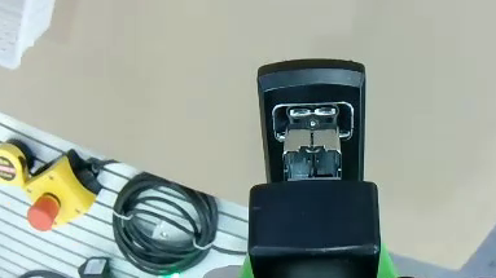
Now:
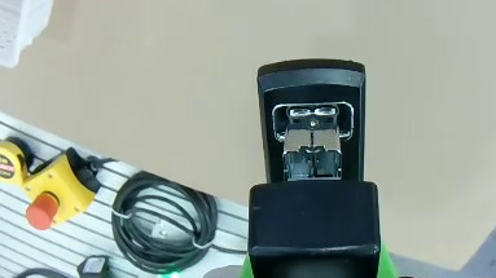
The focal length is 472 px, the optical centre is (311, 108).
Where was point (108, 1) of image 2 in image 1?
[108, 4]
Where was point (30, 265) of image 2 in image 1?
[31, 267]
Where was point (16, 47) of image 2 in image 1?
[18, 49]
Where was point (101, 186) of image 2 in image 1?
[102, 188]
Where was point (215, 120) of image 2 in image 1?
[216, 121]
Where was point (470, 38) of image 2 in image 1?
[468, 38]
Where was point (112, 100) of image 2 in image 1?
[113, 101]
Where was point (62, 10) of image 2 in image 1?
[63, 13]
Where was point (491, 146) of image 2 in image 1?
[490, 146]
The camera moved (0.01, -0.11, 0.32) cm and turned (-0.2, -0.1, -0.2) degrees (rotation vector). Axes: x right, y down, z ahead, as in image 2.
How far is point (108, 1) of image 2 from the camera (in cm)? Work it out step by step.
In image 1: (108, 4)
Lens distortion: too large to triangulate
Depth by eye ~ 37.2 cm
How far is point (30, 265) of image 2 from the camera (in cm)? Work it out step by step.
In image 1: (31, 267)
Lens distortion: too large to triangulate
Depth by eye ~ 66.9 cm
